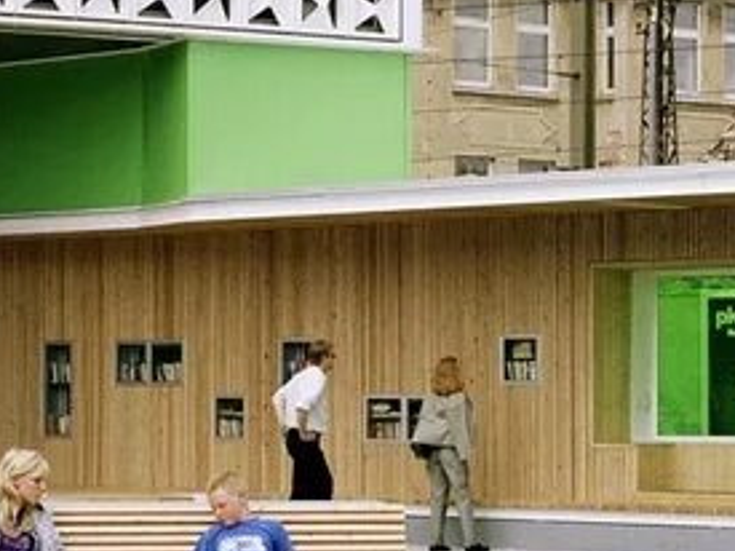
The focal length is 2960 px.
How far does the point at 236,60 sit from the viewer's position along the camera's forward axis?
29045 millimetres

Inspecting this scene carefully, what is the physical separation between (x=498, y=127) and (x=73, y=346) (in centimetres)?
1877

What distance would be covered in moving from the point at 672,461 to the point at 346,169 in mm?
5234

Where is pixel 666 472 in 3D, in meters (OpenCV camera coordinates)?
(2.69, 1.76, 26.56)

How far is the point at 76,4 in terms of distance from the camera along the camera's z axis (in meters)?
27.9

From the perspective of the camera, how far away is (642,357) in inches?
1056

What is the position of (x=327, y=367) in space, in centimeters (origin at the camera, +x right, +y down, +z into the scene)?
(-35, 80, 2581)

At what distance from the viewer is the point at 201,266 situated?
29.5 m

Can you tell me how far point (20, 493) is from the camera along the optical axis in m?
14.6

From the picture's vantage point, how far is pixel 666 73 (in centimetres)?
4726

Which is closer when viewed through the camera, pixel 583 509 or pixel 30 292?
pixel 583 509

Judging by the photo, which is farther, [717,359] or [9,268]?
[9,268]

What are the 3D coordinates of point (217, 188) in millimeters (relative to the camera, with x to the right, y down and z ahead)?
(-1448, -840, 28679)

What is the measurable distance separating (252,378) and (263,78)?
2.95 metres

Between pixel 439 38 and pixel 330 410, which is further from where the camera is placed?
pixel 439 38

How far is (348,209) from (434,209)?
3.09 feet

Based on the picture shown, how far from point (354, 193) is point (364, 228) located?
60.7 inches

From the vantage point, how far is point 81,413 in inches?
1215

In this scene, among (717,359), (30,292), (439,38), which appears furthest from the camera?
(439,38)

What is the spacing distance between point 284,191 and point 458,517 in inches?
132

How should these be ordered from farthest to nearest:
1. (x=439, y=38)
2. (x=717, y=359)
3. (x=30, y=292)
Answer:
(x=439, y=38), (x=30, y=292), (x=717, y=359)

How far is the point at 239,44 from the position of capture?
2903 centimetres

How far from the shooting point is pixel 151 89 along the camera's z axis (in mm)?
29443
